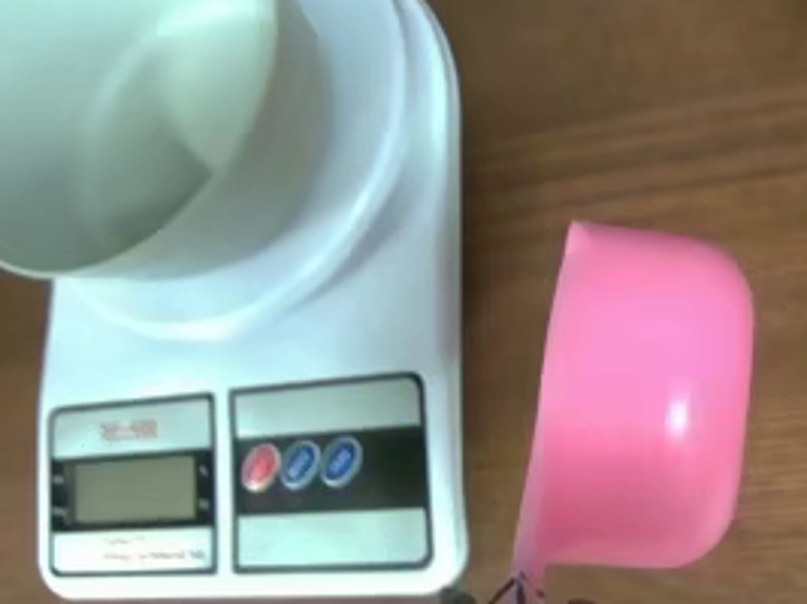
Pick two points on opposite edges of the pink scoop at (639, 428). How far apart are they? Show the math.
Actual size ≈ 3.7 cm
Endpoints: (619, 566), (669, 237)
Apparent size = sqrt((669 - 619)^2 + (566 - 237)^2) = 333 px
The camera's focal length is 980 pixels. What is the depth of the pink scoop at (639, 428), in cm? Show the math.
Depth = focal length * actual size / apparent size = 980 * 3.7 / 333 = 10.9 cm
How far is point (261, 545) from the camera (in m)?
0.296
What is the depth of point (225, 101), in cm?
31.1
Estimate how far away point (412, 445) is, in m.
0.282
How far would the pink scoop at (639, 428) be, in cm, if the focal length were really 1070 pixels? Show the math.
Depth = focal length * actual size / apparent size = 1070 * 3.7 / 333 = 11.9 cm
